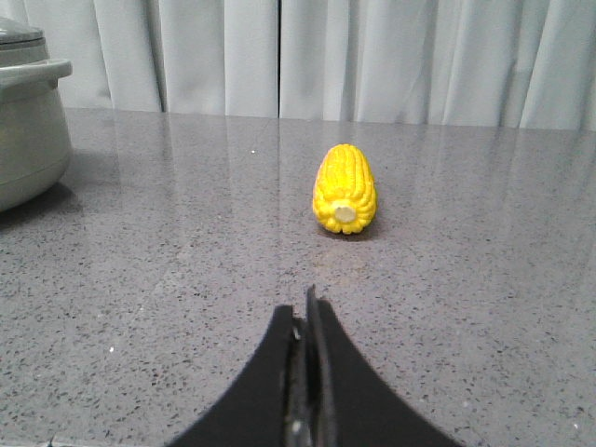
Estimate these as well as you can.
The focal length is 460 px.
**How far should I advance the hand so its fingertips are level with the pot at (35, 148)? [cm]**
Approx. 27.4 centimetres

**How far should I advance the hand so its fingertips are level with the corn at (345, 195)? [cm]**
Approx. 23.7 centimetres

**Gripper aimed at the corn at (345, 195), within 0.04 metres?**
Nope

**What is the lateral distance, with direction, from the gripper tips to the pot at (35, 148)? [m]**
Left by 0.218 metres

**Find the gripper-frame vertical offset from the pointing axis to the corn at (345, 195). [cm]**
Down by 4.0 centimetres

